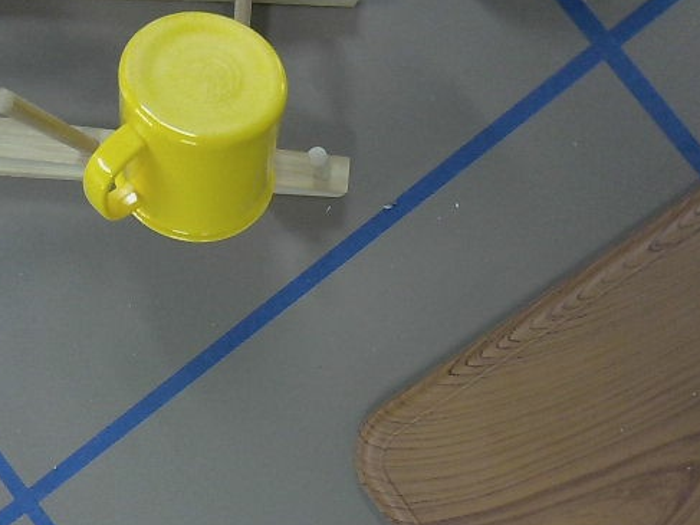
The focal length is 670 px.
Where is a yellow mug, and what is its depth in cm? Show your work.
Position in the image: (184, 166)
Endpoints: (164, 233), (225, 17)
Apparent span = √((225 - 164)² + (233 - 17)²) = 224 px
Physical span ≈ 9.4 cm
Distance = focal length · physical span / apparent span = 670 · 9.4 / 224 = 28.1 cm
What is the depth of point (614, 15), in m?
0.340
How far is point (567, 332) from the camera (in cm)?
33.6
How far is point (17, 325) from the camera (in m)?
0.384
